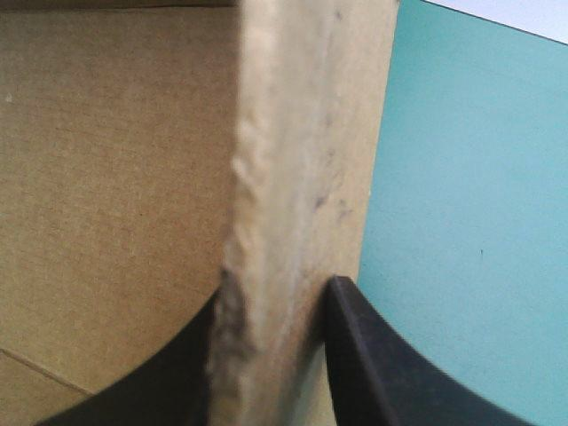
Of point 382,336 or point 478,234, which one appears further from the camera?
point 478,234

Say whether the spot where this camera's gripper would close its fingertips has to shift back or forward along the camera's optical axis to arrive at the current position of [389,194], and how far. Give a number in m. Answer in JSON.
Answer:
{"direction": "forward", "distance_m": 0.265}

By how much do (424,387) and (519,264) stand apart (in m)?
0.32

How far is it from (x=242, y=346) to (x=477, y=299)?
12.28 inches

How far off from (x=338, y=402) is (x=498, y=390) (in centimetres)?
27.9

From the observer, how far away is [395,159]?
0.40m

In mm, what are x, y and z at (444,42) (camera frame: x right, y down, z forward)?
(157, -147, 432)

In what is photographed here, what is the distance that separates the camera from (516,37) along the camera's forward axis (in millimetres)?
419

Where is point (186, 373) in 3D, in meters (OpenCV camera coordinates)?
(-0.016, 0.030, 0.073)

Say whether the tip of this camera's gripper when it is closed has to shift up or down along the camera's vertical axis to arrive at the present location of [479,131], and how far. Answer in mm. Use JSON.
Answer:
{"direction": "up", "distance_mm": 86}

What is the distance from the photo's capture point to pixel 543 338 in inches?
12.92

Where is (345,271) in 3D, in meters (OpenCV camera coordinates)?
(0.019, 0.023, 0.130)

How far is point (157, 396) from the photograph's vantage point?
2.59 inches

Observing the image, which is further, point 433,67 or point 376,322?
point 433,67

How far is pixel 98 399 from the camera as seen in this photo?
65mm

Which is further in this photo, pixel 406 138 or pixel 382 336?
pixel 406 138

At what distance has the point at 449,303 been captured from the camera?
0.35 m

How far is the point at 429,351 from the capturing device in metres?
0.34

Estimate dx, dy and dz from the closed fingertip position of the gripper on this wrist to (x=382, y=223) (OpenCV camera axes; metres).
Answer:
(0.084, -0.005, 0.257)

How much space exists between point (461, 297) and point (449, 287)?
0.037 feet

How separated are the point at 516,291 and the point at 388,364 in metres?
0.31

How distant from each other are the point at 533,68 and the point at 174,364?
435 mm

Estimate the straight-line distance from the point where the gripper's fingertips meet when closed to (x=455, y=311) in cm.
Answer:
26.7

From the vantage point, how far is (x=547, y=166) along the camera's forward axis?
37.1cm

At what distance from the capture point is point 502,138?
1.269 ft
